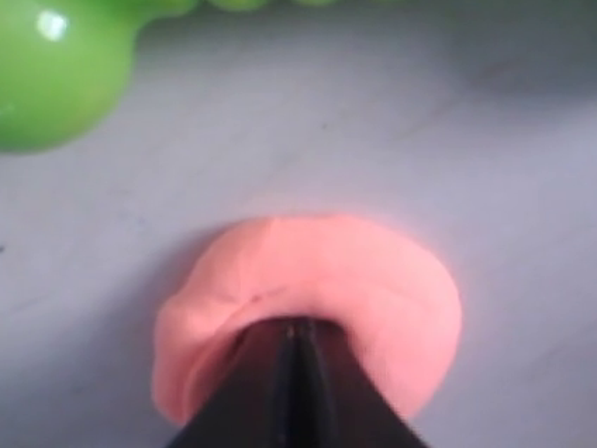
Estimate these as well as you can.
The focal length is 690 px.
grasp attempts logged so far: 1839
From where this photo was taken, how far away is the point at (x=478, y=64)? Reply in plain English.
The depth is 9.3 cm.

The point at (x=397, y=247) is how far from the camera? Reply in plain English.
It's about 10.4 cm away.

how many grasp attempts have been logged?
1839 grasp attempts

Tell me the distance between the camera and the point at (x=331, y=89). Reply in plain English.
The point at (x=331, y=89) sits about 9.4 cm away.

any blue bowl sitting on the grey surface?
No, no blue bowl there

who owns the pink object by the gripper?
Can't tell who owns it from a photo.

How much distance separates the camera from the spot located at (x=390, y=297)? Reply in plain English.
Depth: 10.3 cm.

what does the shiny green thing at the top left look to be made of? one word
Plastic

